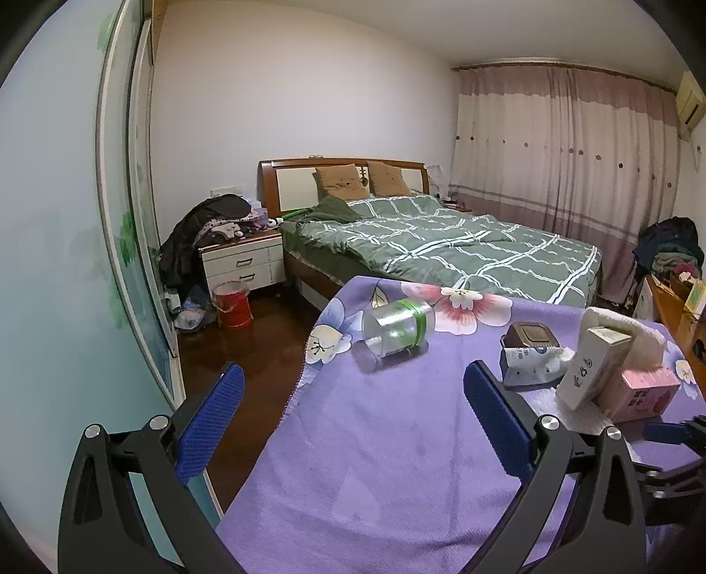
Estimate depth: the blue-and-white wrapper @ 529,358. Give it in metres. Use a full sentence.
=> The blue-and-white wrapper @ 529,358 sits 0.233 m from the camera.
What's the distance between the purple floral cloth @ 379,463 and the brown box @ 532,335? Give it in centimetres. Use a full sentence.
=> Between the purple floral cloth @ 379,463 and the brown box @ 532,335, the distance is 23.4 cm.
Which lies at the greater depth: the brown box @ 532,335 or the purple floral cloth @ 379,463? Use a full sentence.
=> Between the brown box @ 532,335 and the purple floral cloth @ 379,463, the one lying at greater depth is the brown box.
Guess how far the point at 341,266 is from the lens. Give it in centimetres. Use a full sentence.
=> In this image, the depth of the point at 341,266 is roughly 140.0 cm.
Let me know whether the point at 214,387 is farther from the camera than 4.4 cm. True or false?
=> True
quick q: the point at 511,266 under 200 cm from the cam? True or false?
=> True
